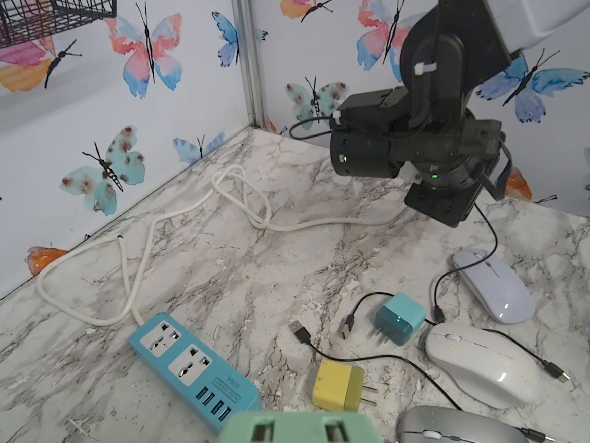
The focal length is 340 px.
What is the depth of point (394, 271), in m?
0.465
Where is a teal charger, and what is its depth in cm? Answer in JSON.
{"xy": [402, 316], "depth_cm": 38.2}
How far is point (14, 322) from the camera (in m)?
0.430
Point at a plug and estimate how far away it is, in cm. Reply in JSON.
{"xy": [337, 392], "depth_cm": 32.7}
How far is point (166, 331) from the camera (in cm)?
37.7
